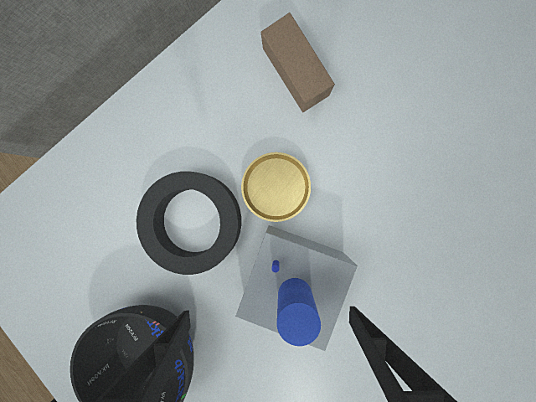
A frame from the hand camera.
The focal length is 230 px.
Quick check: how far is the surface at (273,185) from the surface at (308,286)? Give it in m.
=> 0.12
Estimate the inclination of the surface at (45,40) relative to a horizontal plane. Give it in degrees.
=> 90
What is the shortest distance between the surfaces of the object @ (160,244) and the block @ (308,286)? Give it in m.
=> 0.03
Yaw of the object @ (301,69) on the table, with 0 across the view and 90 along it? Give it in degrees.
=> 58
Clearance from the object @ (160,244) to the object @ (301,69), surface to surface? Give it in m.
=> 0.12
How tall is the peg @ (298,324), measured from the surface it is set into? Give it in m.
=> 0.05
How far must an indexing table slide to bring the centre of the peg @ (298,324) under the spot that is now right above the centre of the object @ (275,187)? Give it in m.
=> 0.11
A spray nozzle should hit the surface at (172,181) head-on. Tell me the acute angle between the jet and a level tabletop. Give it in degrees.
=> 90
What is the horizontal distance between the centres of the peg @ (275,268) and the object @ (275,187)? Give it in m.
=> 0.07
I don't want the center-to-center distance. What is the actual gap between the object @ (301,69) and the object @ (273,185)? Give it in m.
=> 0.05
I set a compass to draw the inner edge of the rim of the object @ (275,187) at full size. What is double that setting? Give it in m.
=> 0.07
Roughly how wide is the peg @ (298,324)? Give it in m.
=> 0.03
